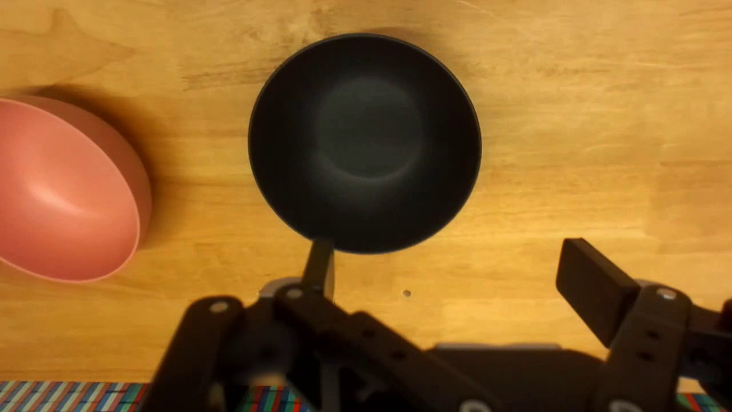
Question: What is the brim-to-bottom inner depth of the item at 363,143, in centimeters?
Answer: 6.2 cm

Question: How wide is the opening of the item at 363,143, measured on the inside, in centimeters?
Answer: 15.9 cm

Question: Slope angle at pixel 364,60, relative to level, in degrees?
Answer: 54 deg

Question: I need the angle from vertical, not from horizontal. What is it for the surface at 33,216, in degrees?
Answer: 33 deg

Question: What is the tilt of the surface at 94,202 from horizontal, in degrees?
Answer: 6 deg

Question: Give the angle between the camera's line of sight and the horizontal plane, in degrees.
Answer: 61 deg

